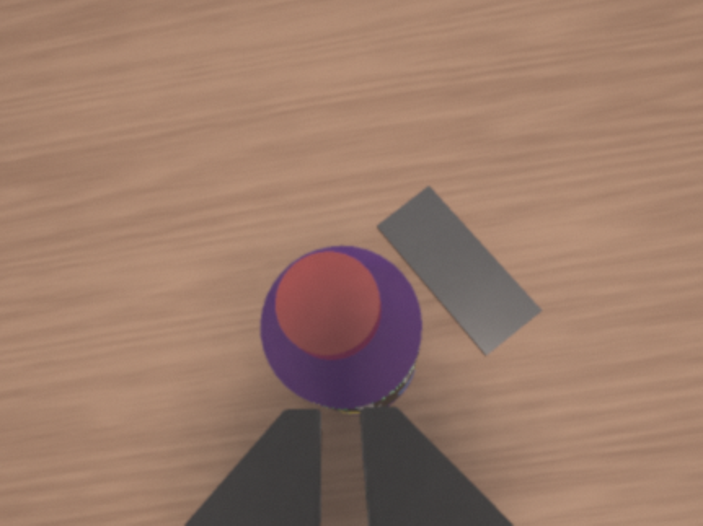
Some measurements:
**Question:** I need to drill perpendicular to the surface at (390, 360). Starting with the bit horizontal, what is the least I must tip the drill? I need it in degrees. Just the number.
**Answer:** 30

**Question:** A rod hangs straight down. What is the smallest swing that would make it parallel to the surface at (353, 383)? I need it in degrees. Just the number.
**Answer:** 30

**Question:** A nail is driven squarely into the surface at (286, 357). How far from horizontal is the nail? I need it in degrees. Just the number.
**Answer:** 30

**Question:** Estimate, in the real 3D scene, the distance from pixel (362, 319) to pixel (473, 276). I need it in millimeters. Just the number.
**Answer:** 138

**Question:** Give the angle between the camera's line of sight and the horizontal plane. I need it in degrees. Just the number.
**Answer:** 75

